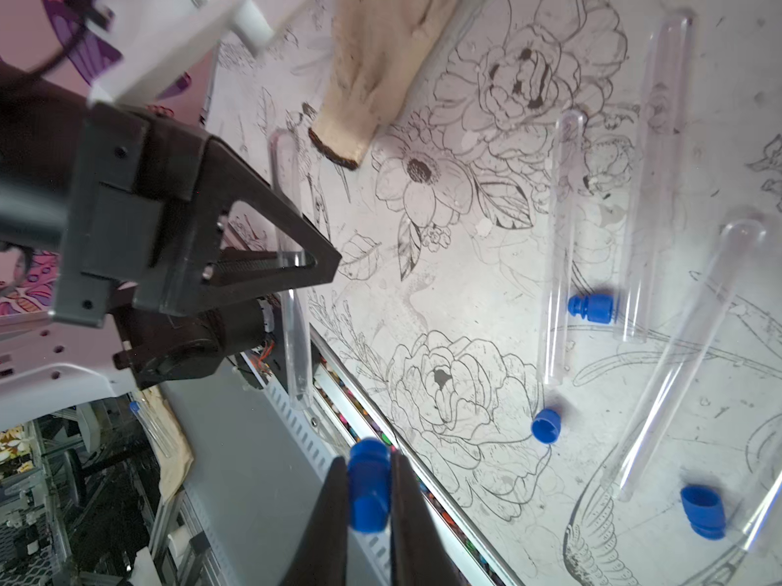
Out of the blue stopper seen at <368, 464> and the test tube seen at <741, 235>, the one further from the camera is the test tube.
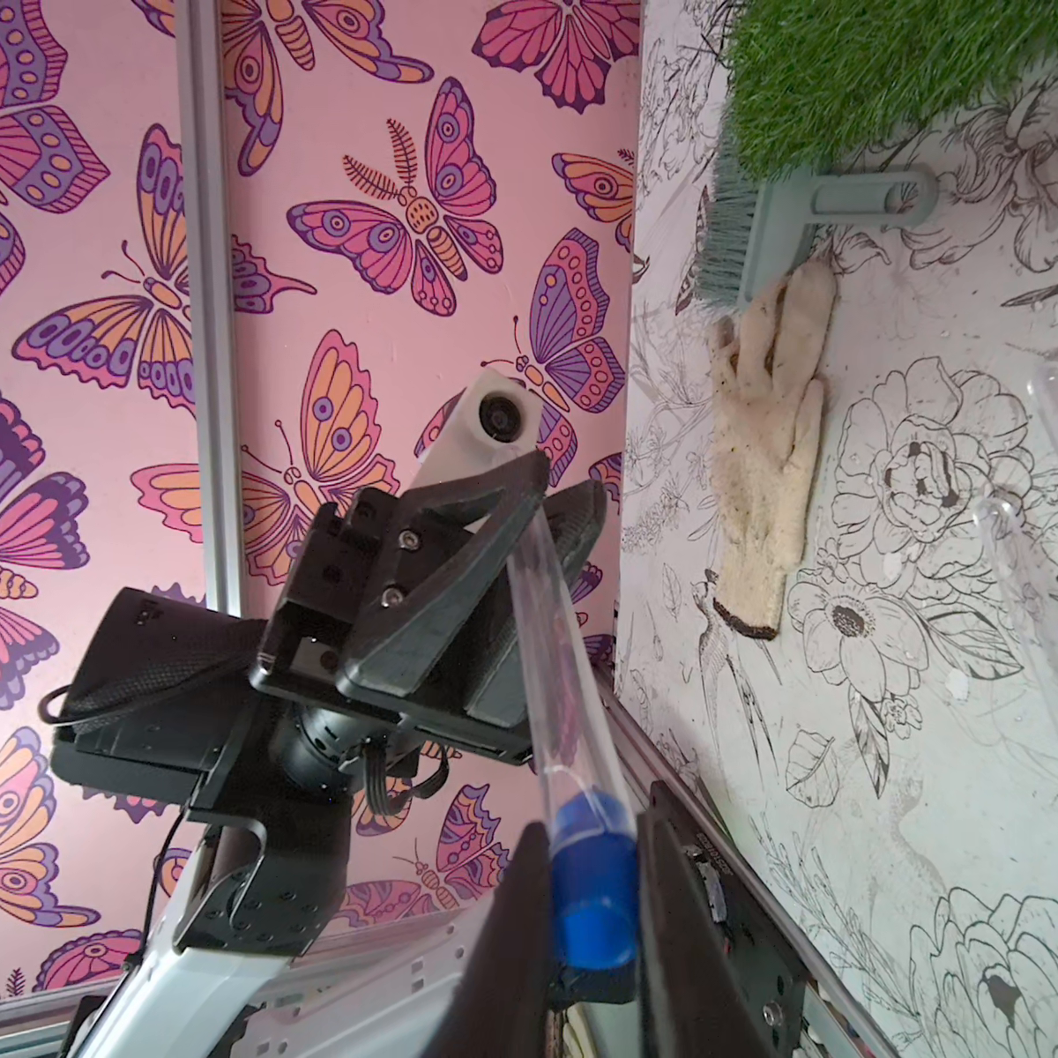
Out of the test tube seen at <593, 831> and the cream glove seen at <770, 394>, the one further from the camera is the cream glove.
